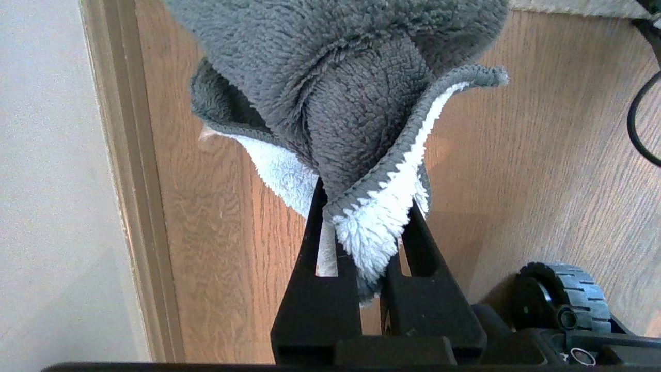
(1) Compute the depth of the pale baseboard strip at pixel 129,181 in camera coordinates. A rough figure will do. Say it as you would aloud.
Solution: four hundred twenty-nine millimetres
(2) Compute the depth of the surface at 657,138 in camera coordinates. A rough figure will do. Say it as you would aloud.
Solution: four hundred fifty-seven millimetres
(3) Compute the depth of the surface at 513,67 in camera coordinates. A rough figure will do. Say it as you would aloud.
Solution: four hundred twenty-four millimetres
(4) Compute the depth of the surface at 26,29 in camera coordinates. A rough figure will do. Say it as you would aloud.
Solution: two hundred eighty-one millimetres
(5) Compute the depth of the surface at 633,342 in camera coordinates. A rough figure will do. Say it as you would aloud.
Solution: three hundred seventy millimetres
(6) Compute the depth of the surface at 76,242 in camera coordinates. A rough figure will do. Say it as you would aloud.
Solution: three hundred sixty-five millimetres
